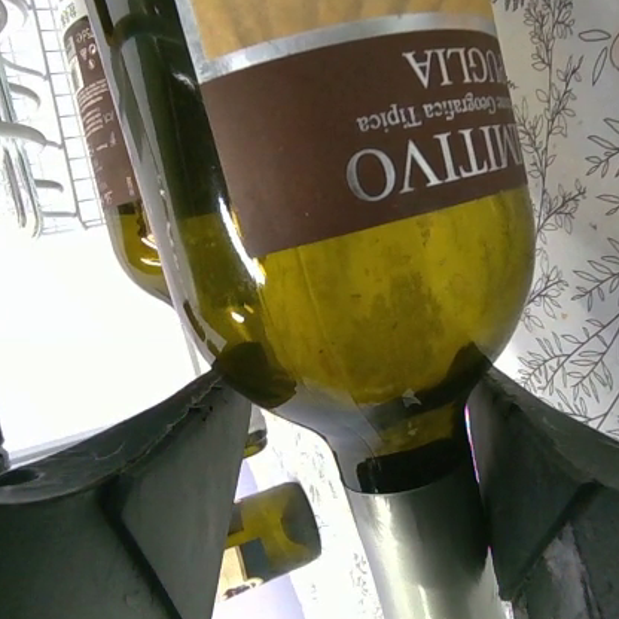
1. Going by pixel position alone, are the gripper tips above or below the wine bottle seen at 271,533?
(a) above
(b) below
(a)
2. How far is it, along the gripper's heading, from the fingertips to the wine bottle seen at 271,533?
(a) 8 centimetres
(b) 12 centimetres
(a)
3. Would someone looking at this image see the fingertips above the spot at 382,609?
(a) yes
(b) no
(a)
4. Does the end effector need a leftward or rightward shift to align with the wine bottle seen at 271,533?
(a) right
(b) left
(b)
